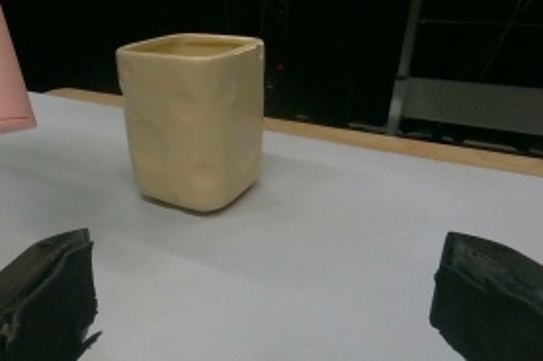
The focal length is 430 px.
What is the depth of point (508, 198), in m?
0.319
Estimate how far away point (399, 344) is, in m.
0.205
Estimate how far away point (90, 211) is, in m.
0.323
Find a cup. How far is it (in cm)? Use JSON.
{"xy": [190, 73], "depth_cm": 25.3}
